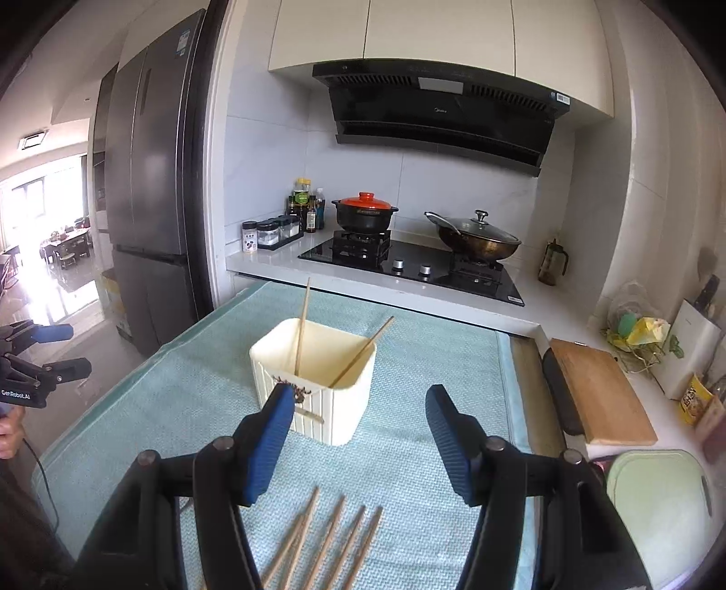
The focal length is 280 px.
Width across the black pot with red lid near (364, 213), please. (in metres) Around 0.222 m across.
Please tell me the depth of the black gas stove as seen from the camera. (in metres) Roughly 1.004 m from the viewpoint.
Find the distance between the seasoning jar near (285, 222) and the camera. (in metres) Roughly 1.052 m from the viewpoint.
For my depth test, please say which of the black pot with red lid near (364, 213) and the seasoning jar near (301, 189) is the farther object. The seasoning jar is deeper.
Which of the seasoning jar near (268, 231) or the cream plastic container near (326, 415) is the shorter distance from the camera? The cream plastic container is closest.
